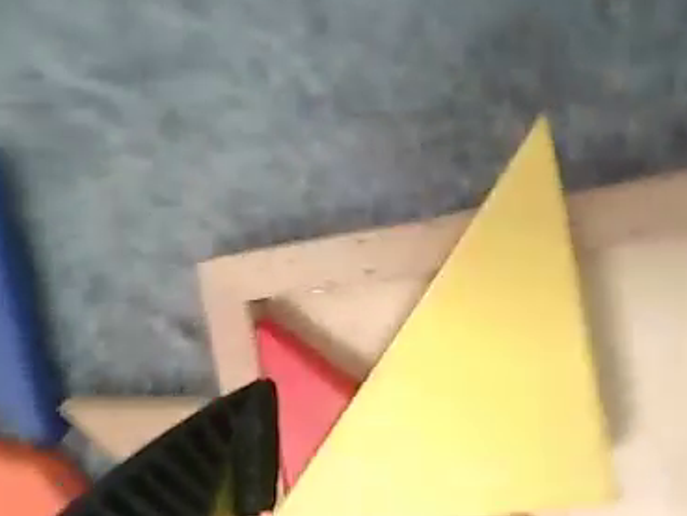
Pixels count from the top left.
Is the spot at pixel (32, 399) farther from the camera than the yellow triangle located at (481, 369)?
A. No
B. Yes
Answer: B
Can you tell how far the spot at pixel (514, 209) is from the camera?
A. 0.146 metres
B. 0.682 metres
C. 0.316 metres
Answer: A
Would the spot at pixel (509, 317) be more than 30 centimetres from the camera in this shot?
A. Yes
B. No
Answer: B
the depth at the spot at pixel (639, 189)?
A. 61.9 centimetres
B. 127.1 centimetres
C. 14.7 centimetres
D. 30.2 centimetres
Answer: C
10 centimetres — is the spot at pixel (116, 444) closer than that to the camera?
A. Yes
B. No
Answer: B
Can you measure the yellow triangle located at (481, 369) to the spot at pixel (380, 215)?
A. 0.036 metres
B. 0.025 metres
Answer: A
